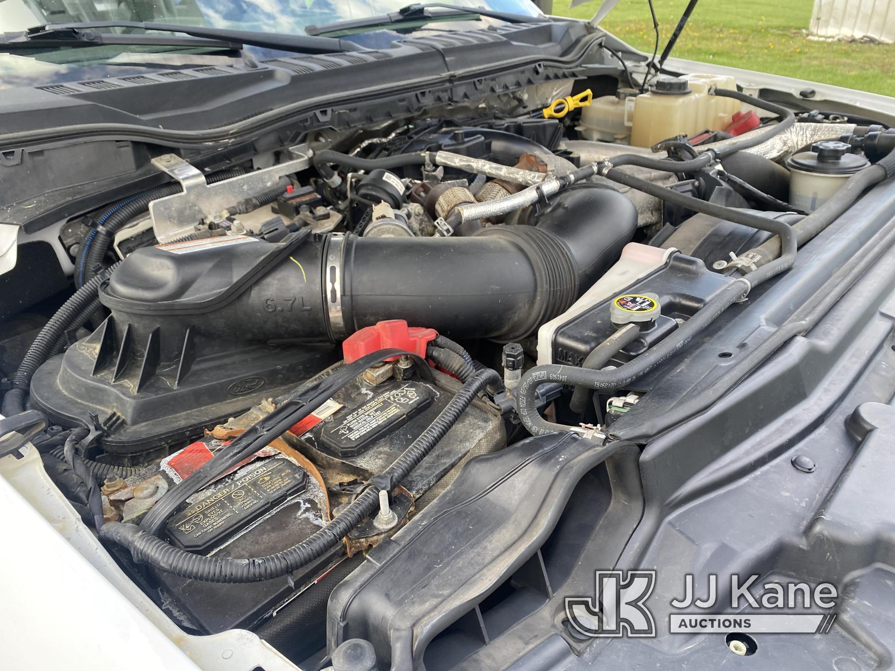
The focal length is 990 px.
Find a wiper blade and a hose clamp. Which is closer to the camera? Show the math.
Wiper blade: pixel (215, 34), depth ≈ 130.5 cm
Hose clamp: pixel (334, 284), depth ≈ 101.6 cm
Compare the depths: 101.6 < 130.5
Closer to the camera: hose clamp
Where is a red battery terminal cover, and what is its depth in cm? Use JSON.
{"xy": [387, 339], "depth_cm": 100.5}
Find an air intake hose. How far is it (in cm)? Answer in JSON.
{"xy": [372, 278], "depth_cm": 101.8}
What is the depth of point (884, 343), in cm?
99.8
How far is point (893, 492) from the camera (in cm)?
80.8
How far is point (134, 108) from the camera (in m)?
1.171
